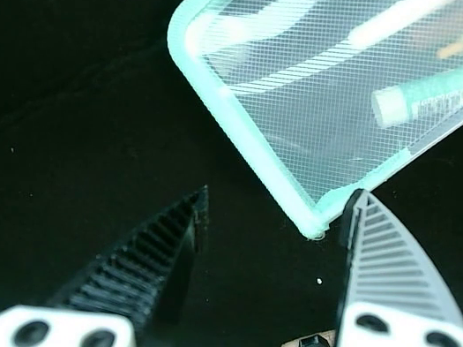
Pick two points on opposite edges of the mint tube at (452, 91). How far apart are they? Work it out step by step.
True size: about 1.9 cm
Edges: (447, 72), (457, 108)
Apparent size = sqrt((457 - 447)^2 + (108 - 72)^2) = 37 px
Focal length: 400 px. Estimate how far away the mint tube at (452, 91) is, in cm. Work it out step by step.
Distance from the camera = focal length * true size / apparent size = 400 * 1.9 / 37 = 20.5 cm
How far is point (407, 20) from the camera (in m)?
0.189
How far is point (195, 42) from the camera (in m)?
0.195
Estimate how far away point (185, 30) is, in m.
0.192
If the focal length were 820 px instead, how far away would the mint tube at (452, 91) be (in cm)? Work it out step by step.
Distance from the camera = focal length * true size / apparent size = 820 * 1.9 / 37 = 42.1 cm
